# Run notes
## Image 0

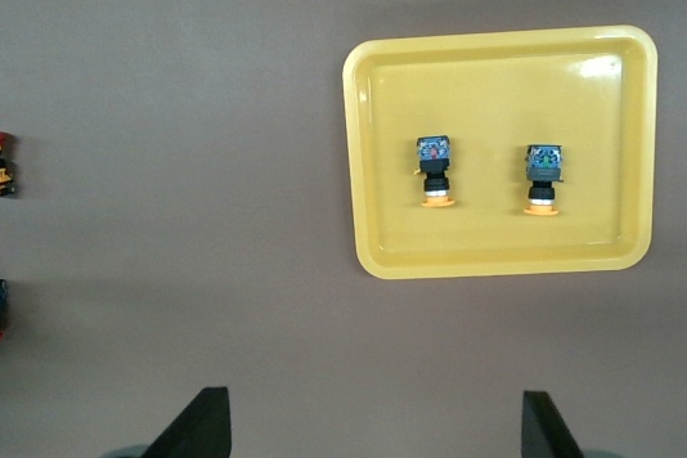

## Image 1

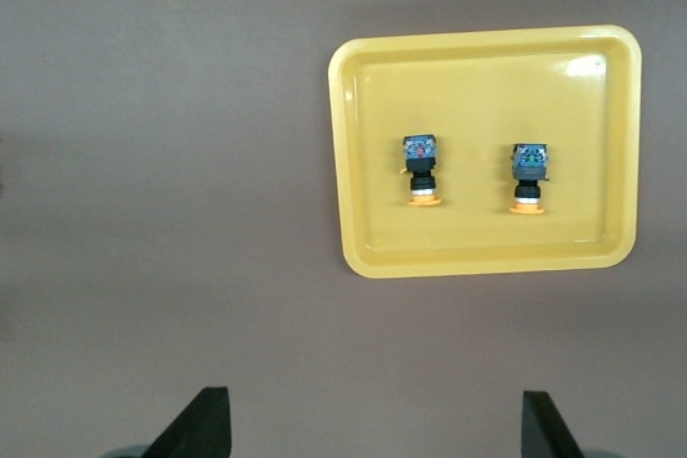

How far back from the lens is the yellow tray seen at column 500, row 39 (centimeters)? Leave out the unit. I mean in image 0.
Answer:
52.8
